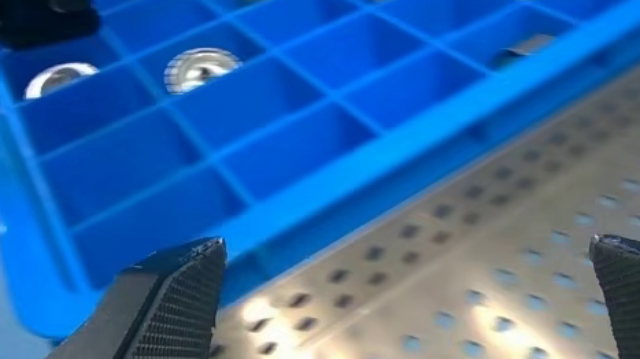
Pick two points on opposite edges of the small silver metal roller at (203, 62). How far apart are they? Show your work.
Real span ≈ 3.6 cm
Opposite edges: (165, 81), (227, 52)
Apparent span = √((227 - 165)² + (81 - 52)²) = 68 px
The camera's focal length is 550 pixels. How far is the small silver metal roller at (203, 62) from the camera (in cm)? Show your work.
Distance = focal length · real span / apparent span = 550 · 3.6 / 68 = 29.1 cm
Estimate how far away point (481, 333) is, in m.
0.199
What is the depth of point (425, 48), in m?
0.278
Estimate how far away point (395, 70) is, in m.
0.263
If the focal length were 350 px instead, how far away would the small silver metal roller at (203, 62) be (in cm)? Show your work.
Distance = focal length · real span / apparent span = 350 · 3.6 / 68 = 18.5 cm
